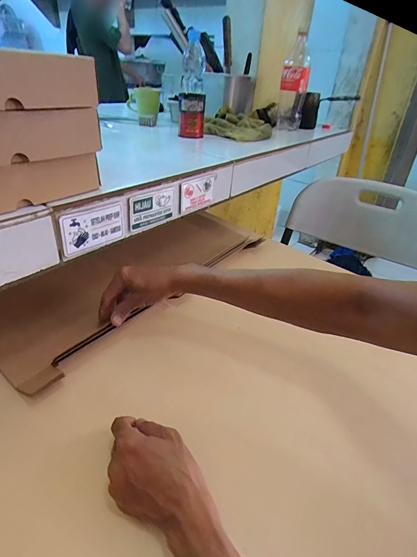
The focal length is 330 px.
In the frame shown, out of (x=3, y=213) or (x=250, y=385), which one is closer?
(x=3, y=213)

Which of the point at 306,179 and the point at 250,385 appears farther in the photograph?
the point at 306,179

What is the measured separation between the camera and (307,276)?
402 mm

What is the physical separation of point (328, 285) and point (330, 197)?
0.723 metres

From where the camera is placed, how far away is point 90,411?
43.2 cm

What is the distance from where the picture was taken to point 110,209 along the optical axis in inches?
18.23

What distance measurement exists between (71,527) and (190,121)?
0.806m

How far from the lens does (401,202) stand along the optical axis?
3.119ft

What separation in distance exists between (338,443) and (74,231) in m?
0.451

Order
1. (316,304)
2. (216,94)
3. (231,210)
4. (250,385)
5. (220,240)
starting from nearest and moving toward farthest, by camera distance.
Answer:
1. (316,304)
2. (250,385)
3. (220,240)
4. (216,94)
5. (231,210)

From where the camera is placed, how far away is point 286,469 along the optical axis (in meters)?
0.424

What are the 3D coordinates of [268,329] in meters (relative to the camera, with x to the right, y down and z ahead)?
(0.103, 0.086, 0.555)

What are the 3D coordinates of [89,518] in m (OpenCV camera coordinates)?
(-0.129, 0.260, 0.352)

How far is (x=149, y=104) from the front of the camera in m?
1.021

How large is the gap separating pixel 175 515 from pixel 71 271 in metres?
0.528

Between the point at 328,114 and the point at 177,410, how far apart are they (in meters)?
1.956

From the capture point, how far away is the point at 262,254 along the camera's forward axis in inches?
30.63

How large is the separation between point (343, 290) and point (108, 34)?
85.48 inches

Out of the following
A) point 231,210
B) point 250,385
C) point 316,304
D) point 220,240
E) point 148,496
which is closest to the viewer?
point 148,496

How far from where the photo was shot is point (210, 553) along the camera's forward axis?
282 mm

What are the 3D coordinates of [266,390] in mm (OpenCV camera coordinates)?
(87, 167, 487)

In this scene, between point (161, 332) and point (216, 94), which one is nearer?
point (161, 332)

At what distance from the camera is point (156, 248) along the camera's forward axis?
77.5 cm
